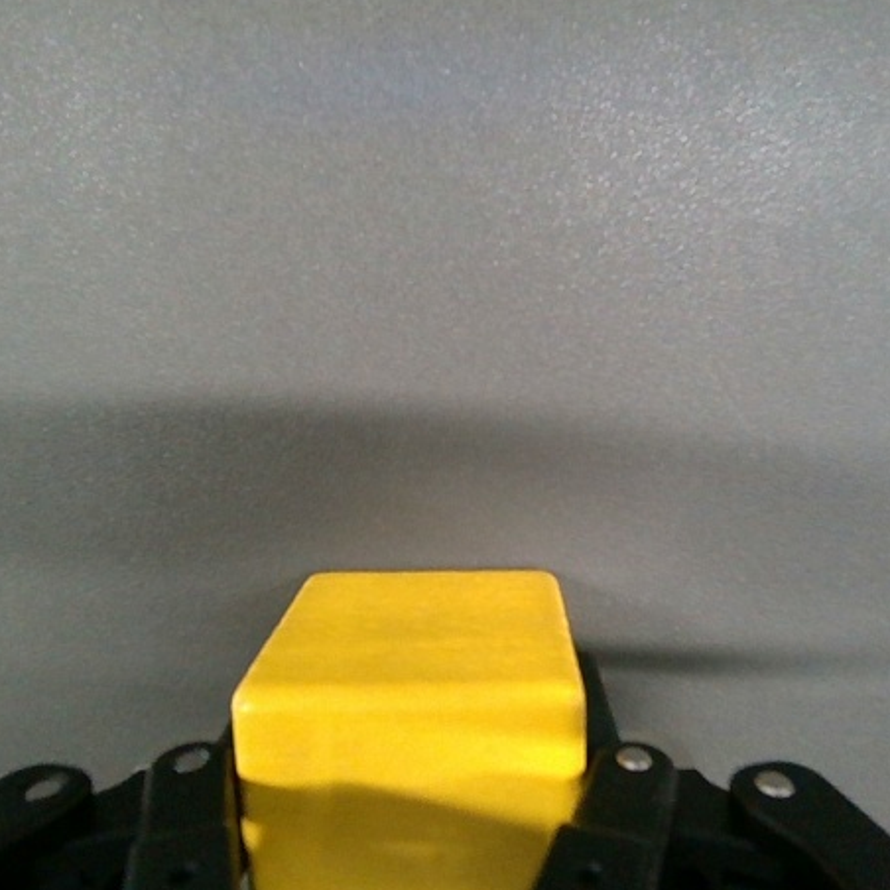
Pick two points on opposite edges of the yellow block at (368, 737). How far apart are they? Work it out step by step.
Physical size ≈ 4.8 cm
Edge pixels: (235, 737), (583, 737)
Apparent size = 583 − 235 = 348 px
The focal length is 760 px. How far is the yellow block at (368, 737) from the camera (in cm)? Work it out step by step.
Depth = focal length × physical size ÷ apparent size = 760 × 4.8 ÷ 348 = 10.5 cm
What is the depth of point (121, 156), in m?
0.140
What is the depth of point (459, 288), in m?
0.144
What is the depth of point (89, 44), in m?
0.136
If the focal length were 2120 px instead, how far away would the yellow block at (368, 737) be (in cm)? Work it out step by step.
Depth = focal length × physical size ÷ apparent size = 2120 × 4.8 ÷ 348 = 29.2 cm
